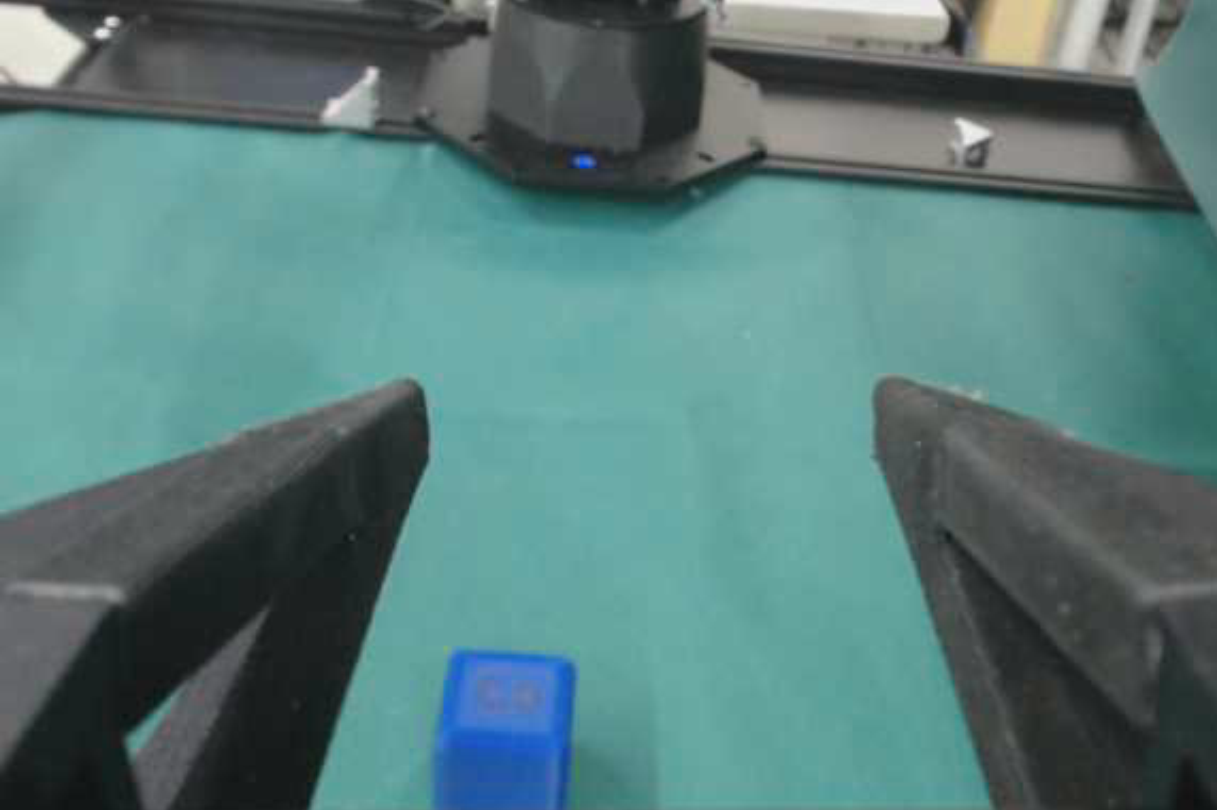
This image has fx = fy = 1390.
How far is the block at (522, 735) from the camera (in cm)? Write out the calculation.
True size ≈ 3.8 cm
Edge pixels: (437, 731), (569, 738)
Apparent size = √((569 - 437)² + (738 - 731)²) = 132 px
Depth = focal length × true size / apparent size = 1390 × 3.8 / 132 = 40.0 cm
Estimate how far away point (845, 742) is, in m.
0.470
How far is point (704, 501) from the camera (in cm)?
55.8
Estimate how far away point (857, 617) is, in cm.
51.8
